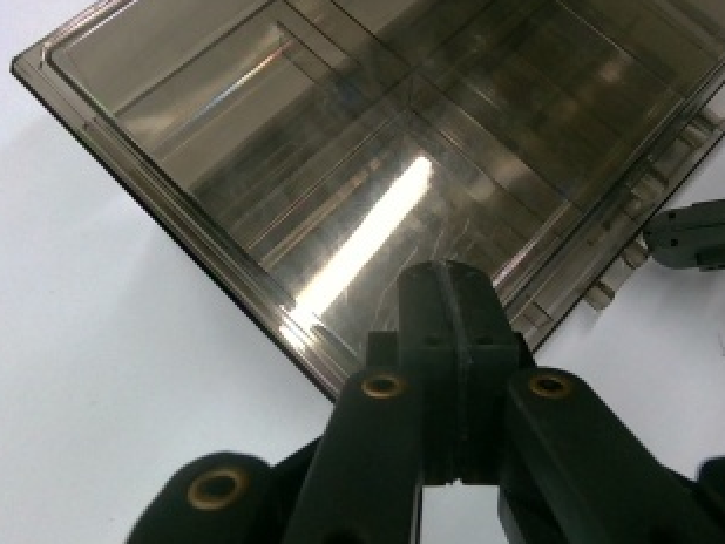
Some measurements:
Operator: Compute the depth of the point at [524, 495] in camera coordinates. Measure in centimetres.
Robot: 7.1
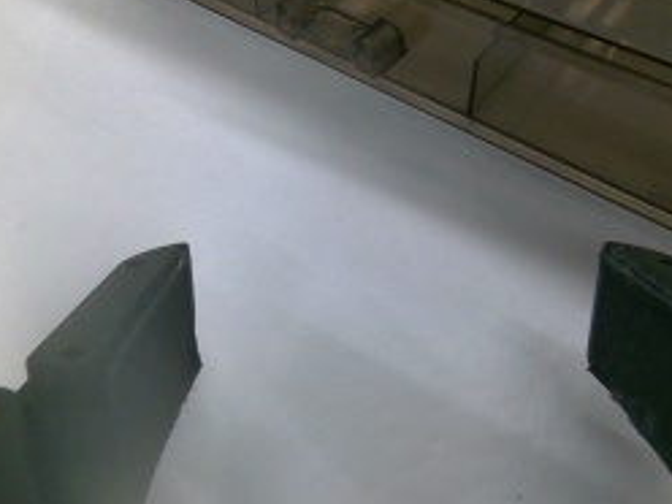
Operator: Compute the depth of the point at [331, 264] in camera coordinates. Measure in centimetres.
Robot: 13.2
